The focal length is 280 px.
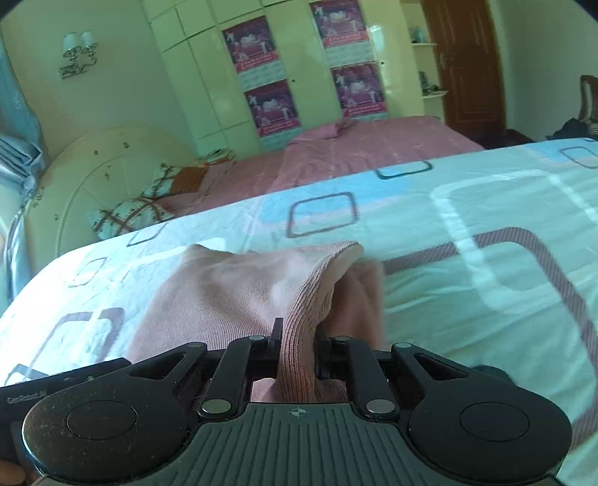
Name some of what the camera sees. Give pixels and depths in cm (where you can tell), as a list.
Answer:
- pink bed (373, 150): 122.8 cm
- pink garment (239, 288)

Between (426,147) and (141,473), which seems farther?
(426,147)

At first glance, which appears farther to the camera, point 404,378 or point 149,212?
point 149,212

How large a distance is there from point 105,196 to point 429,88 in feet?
9.186

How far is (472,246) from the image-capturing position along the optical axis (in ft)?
0.883

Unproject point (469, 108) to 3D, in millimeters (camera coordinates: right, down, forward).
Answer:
(1808, -1595, 2240)

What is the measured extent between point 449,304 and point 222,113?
2.498 meters

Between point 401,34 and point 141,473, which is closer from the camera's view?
point 141,473

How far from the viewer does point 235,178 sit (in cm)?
165.4

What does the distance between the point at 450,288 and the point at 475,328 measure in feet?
0.169

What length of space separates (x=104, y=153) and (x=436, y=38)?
9.804ft

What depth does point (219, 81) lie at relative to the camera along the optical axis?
6.515ft

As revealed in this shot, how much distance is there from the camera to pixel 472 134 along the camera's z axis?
239.1cm

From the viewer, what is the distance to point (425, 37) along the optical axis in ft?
5.891

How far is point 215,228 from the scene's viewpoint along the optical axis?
0.487m

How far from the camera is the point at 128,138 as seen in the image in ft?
4.780

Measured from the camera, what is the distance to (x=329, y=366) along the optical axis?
3.65 inches

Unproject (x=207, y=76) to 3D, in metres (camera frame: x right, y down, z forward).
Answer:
(-0.789, -1.578, 1.950)
